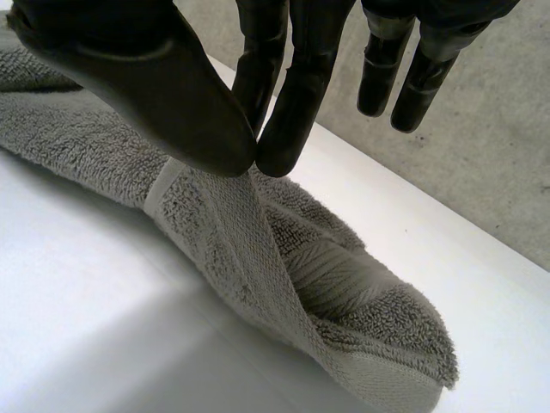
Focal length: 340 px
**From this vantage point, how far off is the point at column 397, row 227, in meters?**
0.477 m from the camera.

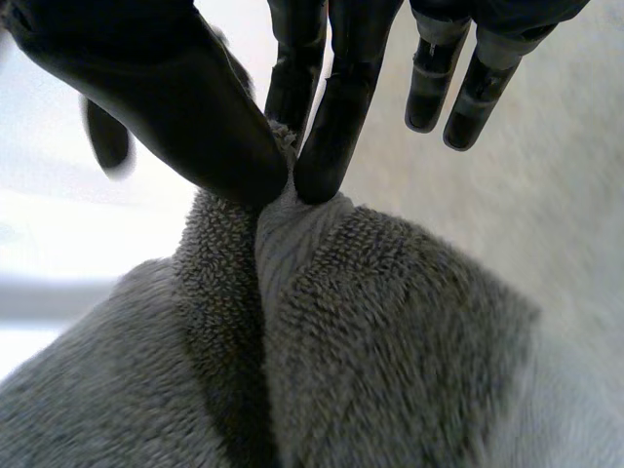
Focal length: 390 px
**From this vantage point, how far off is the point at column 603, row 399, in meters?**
0.500 m from the camera.

